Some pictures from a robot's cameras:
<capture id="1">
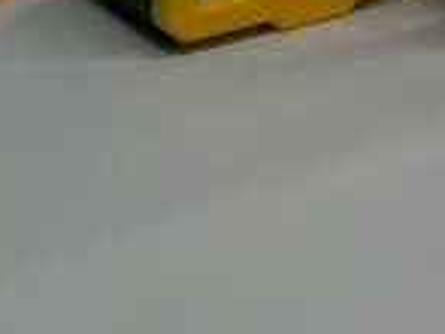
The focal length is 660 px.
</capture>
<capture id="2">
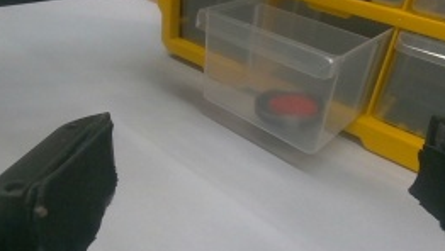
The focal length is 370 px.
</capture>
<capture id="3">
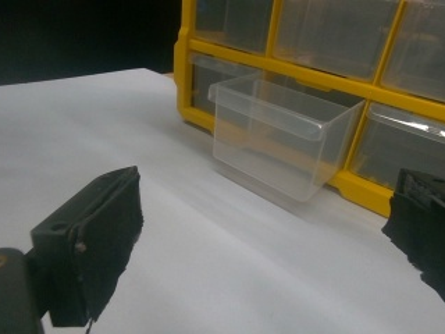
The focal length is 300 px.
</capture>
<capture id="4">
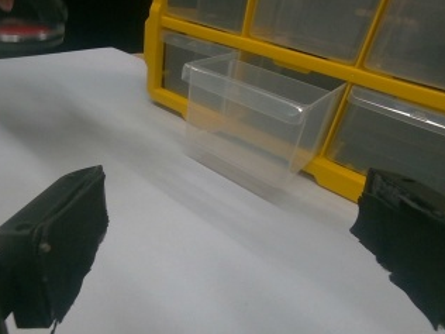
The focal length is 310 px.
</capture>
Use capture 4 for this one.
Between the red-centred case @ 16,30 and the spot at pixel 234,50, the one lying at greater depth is the spot at pixel 234,50.
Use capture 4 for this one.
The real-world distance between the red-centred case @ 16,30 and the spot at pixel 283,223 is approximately 25.7cm.
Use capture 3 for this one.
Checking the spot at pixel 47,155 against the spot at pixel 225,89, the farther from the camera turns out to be the spot at pixel 47,155.
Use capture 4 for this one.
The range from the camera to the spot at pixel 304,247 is 25.4cm.
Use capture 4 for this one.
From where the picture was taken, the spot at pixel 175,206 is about 26.7cm away.
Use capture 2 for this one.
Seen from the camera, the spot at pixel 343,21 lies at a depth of 30.8cm.
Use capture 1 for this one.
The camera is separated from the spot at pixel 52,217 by 23.9cm.
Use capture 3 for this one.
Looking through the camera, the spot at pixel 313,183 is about 26.8cm away.
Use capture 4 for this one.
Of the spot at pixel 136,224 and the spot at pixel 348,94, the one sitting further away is the spot at pixel 348,94.
